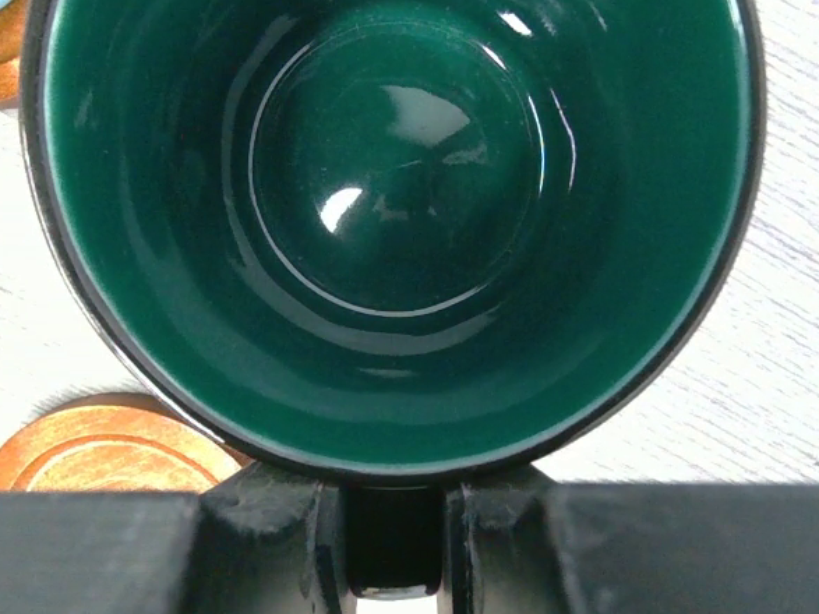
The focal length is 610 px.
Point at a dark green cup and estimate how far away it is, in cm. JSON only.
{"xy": [396, 180], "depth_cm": 14.4}
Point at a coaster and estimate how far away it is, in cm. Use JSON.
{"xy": [109, 444], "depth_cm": 19.8}
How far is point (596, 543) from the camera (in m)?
0.032
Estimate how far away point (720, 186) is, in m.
0.086
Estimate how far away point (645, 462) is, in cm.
20.2
